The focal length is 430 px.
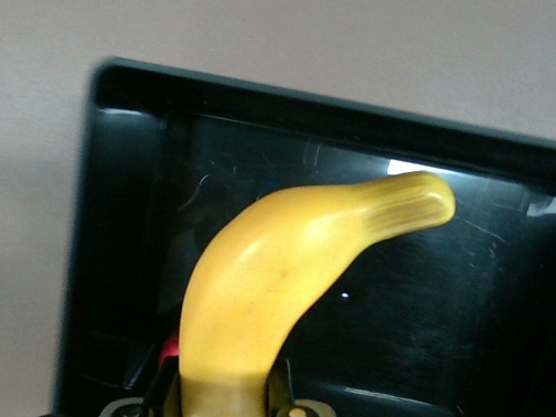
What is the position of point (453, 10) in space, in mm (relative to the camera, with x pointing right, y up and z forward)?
(114, 129, 292)

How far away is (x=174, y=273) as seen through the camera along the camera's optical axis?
309 mm

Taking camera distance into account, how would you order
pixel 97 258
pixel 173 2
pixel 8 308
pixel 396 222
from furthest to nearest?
pixel 8 308, pixel 173 2, pixel 97 258, pixel 396 222

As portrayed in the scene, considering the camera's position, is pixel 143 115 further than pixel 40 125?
No

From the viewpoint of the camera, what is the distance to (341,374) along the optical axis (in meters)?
0.32

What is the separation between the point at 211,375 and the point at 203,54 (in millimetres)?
231

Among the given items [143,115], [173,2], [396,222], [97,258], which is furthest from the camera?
[173,2]

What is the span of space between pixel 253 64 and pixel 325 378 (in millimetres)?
233

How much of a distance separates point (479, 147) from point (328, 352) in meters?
0.17

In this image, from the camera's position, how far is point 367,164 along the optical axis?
300 mm

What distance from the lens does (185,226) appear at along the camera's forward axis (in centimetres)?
30.6

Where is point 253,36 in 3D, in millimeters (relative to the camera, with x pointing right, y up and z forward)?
(-17, 116, 296)

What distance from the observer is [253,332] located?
13.0 centimetres

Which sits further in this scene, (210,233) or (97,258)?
(210,233)

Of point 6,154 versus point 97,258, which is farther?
point 6,154

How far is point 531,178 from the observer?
29.9 cm

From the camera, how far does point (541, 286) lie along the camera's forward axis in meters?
0.31

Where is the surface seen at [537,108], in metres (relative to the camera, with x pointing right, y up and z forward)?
(0.172, 0.066, 0.298)

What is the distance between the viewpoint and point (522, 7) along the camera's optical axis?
0.958ft

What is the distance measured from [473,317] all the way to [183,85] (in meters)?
0.25

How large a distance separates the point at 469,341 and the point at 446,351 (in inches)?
0.70

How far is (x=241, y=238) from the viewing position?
12.9cm

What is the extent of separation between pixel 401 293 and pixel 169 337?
173mm
